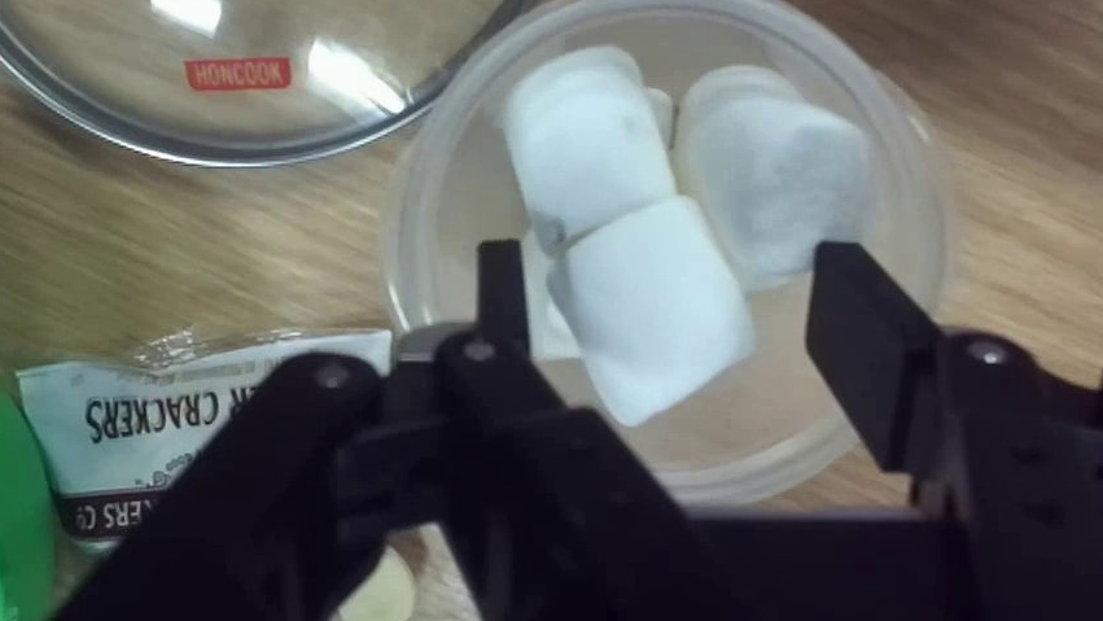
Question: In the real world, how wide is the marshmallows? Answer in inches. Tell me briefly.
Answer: About 1.1 inches across.

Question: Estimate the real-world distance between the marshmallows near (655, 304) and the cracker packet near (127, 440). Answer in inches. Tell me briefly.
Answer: Approximately 5.9 inches.

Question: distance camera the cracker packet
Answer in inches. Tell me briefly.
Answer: Looks like 9.3 inches.

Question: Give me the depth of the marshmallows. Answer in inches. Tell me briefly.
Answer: Roughly 6.0 inches.

